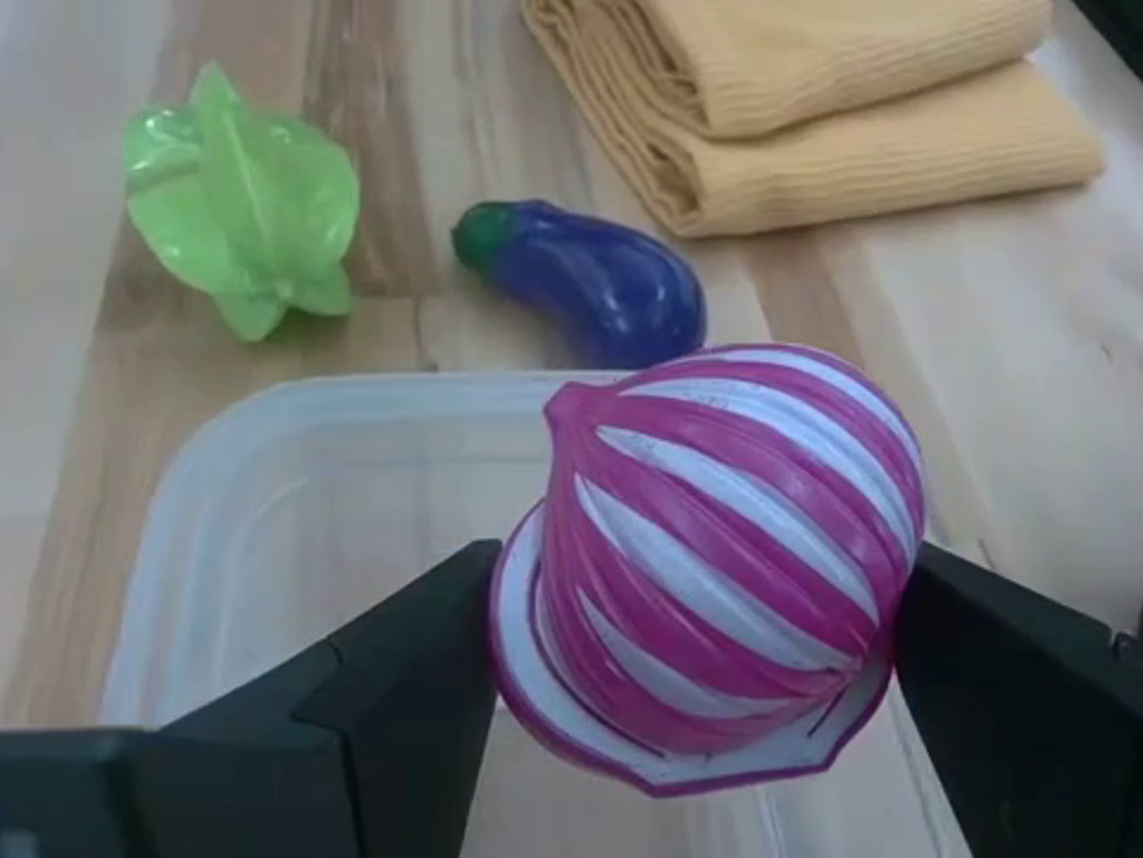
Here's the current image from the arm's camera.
Please work out how wide the pink-and-white striped toy is. Measure in metres. No need to be exact.
Answer: 0.04 m
